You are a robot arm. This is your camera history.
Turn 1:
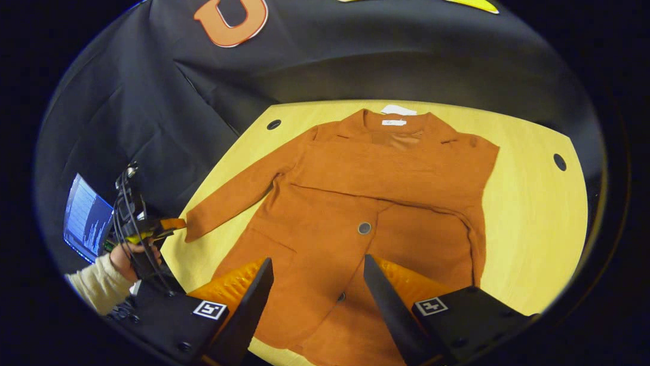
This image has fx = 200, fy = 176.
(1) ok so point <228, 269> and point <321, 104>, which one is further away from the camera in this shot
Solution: Point <321, 104>
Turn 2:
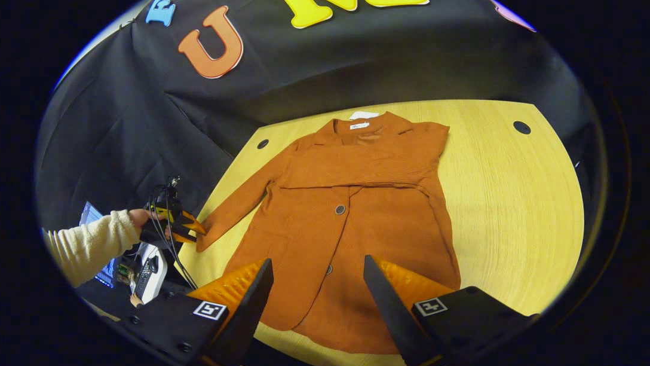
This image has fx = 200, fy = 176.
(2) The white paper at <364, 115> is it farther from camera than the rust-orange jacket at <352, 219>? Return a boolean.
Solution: True
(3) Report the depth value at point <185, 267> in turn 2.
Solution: ~43.6 cm
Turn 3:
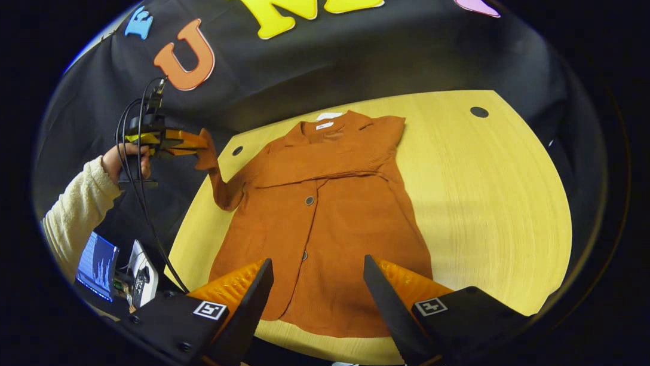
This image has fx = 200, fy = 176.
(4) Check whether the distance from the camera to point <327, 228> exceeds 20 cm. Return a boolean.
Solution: True
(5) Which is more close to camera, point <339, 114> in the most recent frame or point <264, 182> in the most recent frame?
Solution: Point <264, 182> in the most recent frame
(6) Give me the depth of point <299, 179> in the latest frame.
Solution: ~42.2 cm
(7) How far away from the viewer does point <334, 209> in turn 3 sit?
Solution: ~35.0 cm
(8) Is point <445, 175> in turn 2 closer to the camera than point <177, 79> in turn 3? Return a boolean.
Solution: True
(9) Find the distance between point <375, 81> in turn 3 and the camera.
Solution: ~48.7 cm
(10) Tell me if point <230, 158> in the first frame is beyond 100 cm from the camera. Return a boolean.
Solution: False
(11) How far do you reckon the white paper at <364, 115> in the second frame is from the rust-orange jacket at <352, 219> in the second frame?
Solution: ~37.9 cm
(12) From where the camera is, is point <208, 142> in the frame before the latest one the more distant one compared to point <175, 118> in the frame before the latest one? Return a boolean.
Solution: True
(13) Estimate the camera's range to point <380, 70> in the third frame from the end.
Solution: ~38.2 cm
